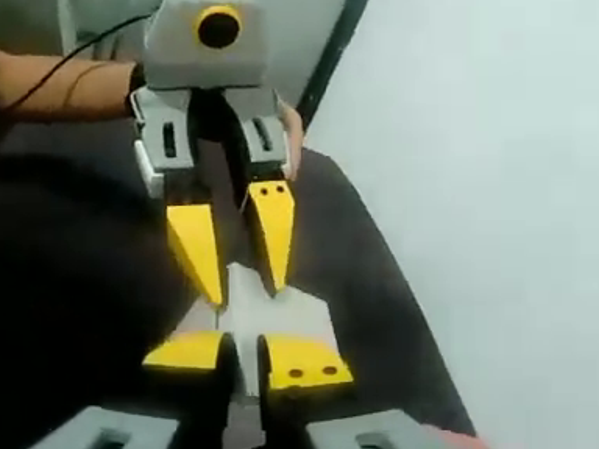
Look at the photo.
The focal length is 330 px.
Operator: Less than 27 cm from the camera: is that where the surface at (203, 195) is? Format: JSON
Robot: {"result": true}
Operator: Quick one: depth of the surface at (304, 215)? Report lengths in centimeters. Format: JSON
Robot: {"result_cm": 58.0}
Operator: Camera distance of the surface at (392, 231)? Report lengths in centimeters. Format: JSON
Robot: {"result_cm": 63.6}
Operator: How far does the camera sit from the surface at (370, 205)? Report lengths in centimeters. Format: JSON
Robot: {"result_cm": 70.9}
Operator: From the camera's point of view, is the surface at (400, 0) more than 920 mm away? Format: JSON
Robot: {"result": false}
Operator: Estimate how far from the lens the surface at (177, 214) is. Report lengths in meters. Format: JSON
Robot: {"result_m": 0.142}
